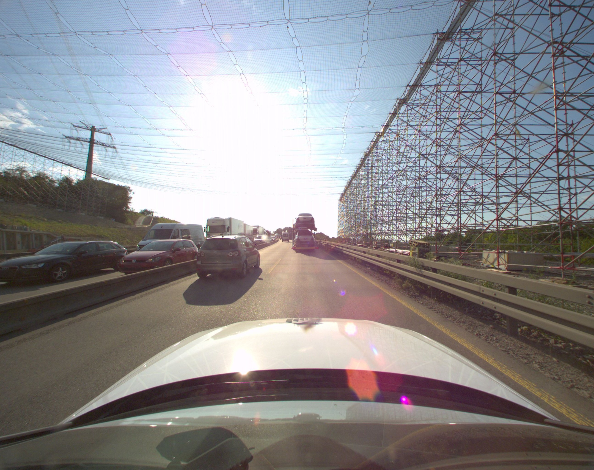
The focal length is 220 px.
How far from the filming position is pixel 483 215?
15116mm

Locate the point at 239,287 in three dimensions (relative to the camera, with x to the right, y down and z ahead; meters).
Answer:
(-1.87, 1.60, 6.76)

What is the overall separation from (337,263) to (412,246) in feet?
21.8

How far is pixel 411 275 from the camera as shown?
584 cm

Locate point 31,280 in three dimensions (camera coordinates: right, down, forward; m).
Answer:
(-8.87, 1.52, 7.31)

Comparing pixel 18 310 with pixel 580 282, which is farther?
pixel 580 282

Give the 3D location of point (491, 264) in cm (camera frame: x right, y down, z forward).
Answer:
(990, 158, 1156)

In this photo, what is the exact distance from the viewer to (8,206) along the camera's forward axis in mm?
64370

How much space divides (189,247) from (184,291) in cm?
582

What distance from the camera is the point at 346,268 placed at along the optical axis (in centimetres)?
1026

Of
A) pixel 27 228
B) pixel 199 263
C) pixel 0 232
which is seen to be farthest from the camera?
pixel 27 228

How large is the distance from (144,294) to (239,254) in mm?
2849

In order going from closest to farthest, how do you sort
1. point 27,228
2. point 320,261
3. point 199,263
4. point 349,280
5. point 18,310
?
point 18,310
point 199,263
point 349,280
point 320,261
point 27,228

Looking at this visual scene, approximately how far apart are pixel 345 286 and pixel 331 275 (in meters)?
1.88

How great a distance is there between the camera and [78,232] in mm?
68859

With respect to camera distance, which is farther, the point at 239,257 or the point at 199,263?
the point at 239,257

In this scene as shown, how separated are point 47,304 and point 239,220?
2867 cm

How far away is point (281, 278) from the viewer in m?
8.14

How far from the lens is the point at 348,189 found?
5980cm

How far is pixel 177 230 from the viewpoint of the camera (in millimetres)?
16316

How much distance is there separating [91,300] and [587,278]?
16496mm

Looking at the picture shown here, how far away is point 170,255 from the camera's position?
9730 millimetres

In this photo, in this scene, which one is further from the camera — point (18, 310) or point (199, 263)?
point (199, 263)
